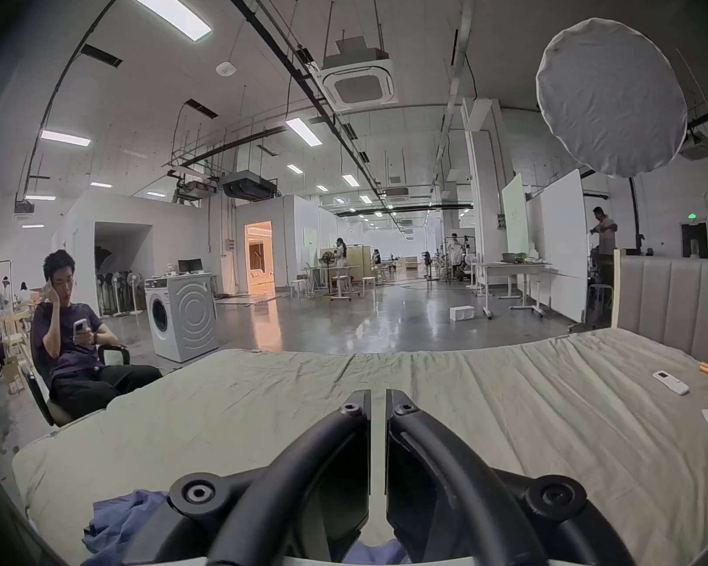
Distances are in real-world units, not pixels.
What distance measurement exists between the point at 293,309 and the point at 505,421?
4.797 meters

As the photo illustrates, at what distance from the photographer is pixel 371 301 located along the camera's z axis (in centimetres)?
516.7

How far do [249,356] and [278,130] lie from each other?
4.923 metres

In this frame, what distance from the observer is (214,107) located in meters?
4.589

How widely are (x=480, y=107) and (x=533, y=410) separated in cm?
458.8

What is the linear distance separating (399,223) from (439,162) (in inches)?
93.82

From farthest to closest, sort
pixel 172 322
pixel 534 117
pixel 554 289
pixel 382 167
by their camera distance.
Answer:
pixel 382 167
pixel 534 117
pixel 554 289
pixel 172 322

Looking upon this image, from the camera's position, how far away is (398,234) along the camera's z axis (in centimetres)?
744.6

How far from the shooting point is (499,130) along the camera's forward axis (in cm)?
493.0

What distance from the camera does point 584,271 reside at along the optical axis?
1.890 metres

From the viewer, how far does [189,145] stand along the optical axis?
19.134 ft

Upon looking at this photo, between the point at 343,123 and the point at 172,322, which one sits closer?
the point at 172,322

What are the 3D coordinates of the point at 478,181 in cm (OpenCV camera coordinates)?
(298.7, -249.8, 522.8)

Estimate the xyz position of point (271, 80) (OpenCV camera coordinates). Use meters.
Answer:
(-1.853, -4.233, 3.947)

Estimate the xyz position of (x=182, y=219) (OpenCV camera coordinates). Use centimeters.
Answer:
(-516.2, -188.2, 622.2)

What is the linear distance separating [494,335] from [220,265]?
7.252 meters

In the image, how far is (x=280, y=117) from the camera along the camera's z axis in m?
5.101

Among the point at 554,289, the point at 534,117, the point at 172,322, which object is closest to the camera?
the point at 172,322

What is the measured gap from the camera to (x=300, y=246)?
724.3 centimetres

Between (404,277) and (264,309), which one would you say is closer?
(264,309)

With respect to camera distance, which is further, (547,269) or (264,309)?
(264,309)

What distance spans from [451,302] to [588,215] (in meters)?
7.308

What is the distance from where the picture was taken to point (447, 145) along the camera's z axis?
20.166ft
